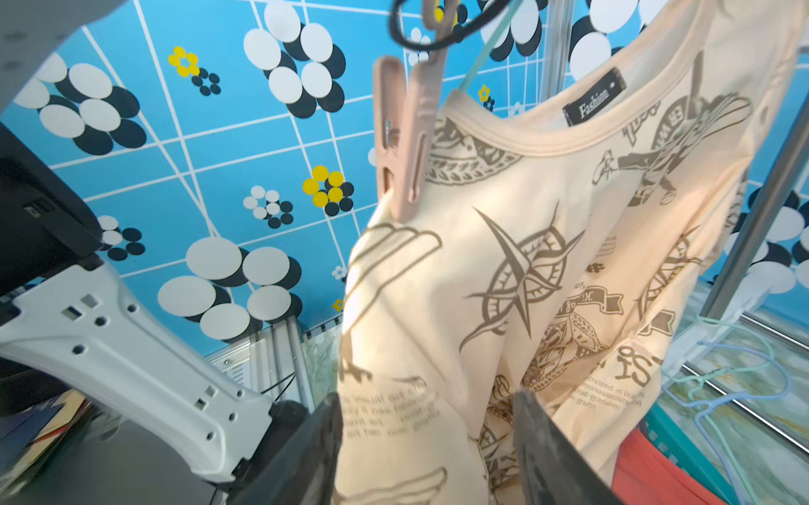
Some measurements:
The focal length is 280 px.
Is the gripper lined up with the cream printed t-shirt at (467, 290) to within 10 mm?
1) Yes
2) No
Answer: 2) No
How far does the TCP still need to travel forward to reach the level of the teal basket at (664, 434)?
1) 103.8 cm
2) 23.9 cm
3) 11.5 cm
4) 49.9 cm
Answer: 3) 11.5 cm
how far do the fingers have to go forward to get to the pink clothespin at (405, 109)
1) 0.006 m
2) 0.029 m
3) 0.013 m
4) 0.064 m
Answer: 4) 0.064 m
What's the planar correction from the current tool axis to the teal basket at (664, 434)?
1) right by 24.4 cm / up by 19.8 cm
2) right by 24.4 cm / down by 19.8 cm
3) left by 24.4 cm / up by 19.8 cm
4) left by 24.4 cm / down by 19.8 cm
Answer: 2) right by 24.4 cm / down by 19.8 cm
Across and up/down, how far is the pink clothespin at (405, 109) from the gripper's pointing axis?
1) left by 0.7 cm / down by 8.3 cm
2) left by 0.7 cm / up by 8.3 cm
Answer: 2) left by 0.7 cm / up by 8.3 cm
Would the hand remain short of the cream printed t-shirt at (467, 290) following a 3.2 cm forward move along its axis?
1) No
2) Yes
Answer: 2) Yes
